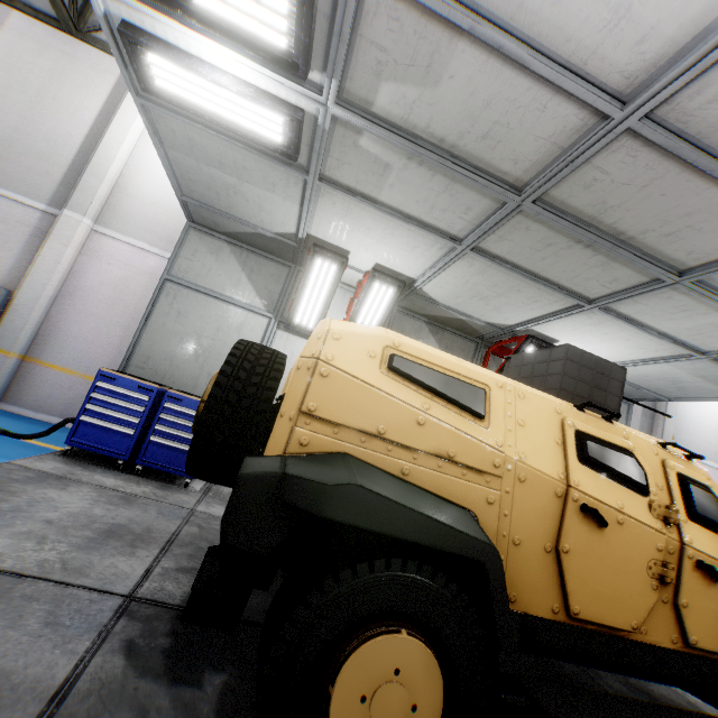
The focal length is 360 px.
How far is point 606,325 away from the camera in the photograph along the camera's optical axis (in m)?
5.33

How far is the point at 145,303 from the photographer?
7766 mm

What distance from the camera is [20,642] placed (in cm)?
174

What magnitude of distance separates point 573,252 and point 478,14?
8.64 feet

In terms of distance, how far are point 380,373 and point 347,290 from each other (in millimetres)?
5114

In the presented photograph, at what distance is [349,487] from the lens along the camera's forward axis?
149 cm

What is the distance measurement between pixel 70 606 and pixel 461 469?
2.39m

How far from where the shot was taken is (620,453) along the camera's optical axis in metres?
2.32

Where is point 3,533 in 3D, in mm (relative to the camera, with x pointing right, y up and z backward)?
(-2552, -1254, -2580)

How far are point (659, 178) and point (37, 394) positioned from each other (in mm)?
9939

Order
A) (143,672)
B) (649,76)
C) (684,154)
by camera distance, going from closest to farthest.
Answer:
(143,672) → (649,76) → (684,154)

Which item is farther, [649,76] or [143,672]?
[649,76]

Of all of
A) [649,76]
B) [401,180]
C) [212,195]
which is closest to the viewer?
[649,76]

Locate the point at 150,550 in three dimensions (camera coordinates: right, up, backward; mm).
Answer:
(-1748, -1607, -3016)

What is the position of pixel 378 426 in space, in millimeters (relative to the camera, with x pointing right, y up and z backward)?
(102, -353, -1868)

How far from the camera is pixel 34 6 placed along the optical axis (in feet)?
26.2

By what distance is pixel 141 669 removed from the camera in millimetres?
1815

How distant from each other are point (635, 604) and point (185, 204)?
699cm

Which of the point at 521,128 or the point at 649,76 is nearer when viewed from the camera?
the point at 649,76

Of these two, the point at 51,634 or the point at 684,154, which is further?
the point at 684,154

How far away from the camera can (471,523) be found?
176cm

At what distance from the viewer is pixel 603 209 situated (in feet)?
10.8

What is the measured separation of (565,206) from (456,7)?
198 cm
